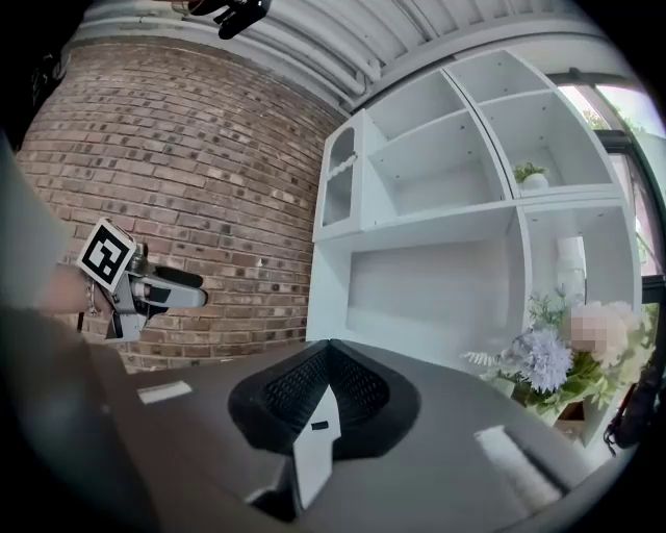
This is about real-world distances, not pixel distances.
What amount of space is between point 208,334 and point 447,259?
3.402ft

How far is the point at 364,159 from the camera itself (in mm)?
524

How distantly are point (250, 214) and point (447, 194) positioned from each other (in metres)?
0.849

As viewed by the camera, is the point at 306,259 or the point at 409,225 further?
the point at 306,259

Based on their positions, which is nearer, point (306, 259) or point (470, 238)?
point (470, 238)

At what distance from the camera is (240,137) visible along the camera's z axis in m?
0.596

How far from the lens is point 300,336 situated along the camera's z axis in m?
0.811

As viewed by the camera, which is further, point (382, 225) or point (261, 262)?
point (261, 262)

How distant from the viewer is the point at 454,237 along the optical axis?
436mm

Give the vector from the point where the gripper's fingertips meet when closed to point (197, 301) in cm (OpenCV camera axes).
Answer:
(-18.4, 0.0, 7.5)

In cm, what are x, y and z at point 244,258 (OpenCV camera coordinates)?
(-38.2, -2.5, 64.0)

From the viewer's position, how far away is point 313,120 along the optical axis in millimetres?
882

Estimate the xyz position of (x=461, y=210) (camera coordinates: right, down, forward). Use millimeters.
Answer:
(293, -120, 281)

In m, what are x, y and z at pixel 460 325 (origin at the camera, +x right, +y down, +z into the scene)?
(0.499, 0.235, 0.480)

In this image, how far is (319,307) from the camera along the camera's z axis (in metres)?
0.724

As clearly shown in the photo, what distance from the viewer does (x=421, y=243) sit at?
54.6cm

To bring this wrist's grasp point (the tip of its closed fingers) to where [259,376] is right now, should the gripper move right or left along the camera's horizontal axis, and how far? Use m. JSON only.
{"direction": "left", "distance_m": 0.026}

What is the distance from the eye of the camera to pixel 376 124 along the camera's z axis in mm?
608

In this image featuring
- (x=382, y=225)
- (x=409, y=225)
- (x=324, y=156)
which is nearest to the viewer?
(x=409, y=225)

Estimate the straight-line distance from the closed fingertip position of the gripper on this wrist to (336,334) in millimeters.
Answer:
753

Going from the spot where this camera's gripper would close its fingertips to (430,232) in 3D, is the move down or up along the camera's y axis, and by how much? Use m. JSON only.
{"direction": "up", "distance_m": 0.149}

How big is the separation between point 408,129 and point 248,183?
0.846m

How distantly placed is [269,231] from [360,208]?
450 millimetres

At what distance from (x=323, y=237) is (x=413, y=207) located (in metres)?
0.420

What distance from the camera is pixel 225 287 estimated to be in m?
0.586

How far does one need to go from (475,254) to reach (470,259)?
1.02 inches

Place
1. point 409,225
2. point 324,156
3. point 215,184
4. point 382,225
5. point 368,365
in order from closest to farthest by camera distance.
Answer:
1. point 368,365
2. point 409,225
3. point 382,225
4. point 215,184
5. point 324,156
